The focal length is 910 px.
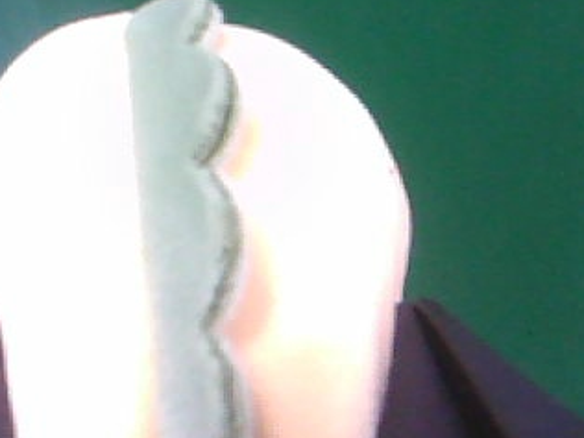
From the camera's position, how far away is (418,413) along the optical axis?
0.307ft

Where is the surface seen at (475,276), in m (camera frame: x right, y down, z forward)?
(0.065, 0.020, 0.340)

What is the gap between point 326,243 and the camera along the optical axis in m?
0.10

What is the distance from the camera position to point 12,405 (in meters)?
0.09

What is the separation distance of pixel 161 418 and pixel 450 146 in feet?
0.93

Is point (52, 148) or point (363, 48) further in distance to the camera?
point (363, 48)

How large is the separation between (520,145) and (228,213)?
285mm

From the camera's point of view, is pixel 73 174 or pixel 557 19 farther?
pixel 557 19

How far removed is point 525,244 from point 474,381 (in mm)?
258

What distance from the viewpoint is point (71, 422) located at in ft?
0.28

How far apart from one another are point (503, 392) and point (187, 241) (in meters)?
0.03

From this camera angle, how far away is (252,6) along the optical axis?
0.37 meters

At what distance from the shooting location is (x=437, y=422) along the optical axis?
0.09 m

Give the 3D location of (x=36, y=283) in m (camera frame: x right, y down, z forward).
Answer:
(-0.026, 0.007, 0.092)

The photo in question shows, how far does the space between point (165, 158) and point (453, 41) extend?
0.969 feet

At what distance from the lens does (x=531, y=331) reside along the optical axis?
0.34m

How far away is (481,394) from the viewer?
0.09 meters

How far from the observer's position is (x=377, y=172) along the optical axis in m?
0.10

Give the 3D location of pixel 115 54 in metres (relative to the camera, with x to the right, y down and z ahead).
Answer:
(-0.020, -0.019, 0.102)

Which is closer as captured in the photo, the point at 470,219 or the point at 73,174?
the point at 73,174

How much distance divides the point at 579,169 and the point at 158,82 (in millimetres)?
283
